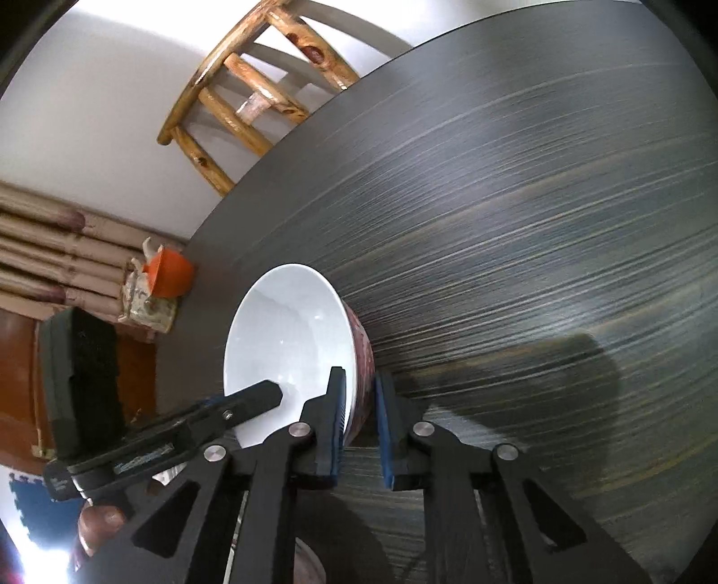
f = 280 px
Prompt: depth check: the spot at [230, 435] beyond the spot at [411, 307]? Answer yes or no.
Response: yes

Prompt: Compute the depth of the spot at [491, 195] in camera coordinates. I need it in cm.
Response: 12.6 cm

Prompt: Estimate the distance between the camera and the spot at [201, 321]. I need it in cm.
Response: 32.6 cm

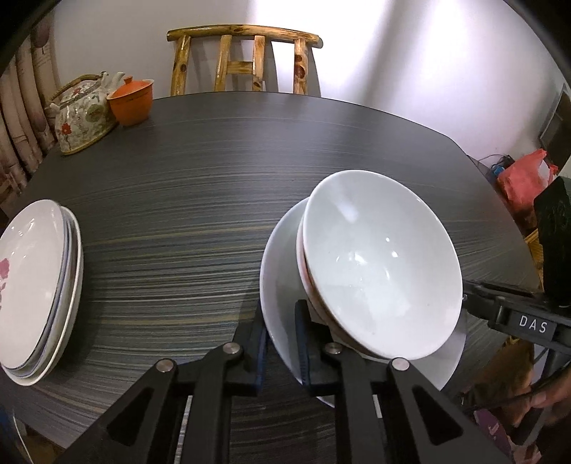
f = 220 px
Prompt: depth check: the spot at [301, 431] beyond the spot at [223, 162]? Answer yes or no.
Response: no

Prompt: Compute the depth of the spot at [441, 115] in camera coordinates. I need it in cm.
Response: 57.3 cm

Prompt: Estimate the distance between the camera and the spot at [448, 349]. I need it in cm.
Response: 14.7 cm

